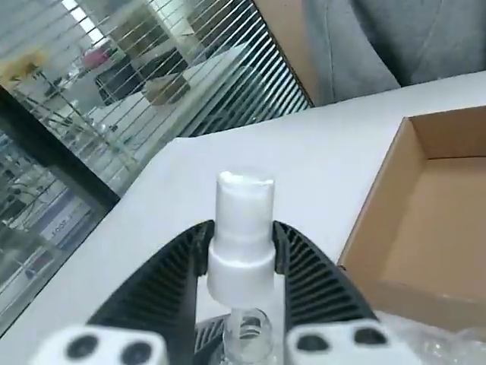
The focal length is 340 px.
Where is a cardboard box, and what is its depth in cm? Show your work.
Pixel: (414, 256)
Edge pixels: (412, 117), (412, 318)
Size in the image = 318 - 117 = 201 px
Physical size ≈ 16.7 cm
Distance = focal length · physical size / size in the image = 340 · 16.7 / 201 = 28.2 cm
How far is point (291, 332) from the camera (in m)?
0.078
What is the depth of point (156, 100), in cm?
81.3
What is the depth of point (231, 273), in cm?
11.6
